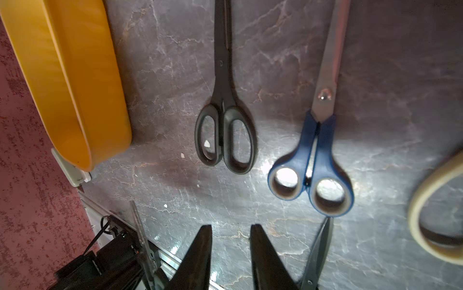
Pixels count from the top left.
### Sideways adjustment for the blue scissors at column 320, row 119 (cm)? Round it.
Right by 7 cm

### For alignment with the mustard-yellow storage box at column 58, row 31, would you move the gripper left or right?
Left

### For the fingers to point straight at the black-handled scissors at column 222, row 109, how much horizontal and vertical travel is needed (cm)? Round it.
Left by 1 cm and up by 4 cm

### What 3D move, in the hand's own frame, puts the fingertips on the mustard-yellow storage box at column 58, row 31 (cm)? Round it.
Left by 18 cm, up by 11 cm and forward by 13 cm

